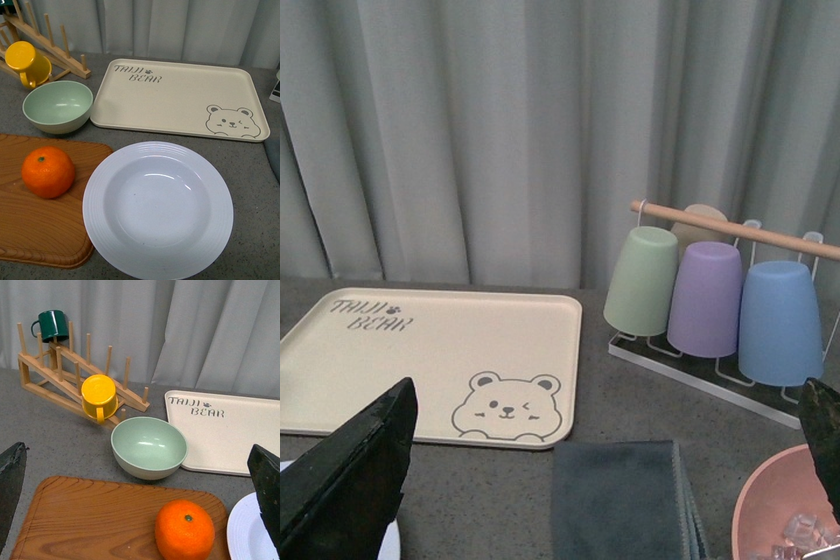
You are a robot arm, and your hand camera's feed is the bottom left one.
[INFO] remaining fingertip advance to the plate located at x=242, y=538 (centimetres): 14.4
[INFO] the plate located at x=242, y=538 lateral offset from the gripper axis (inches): right 6.8
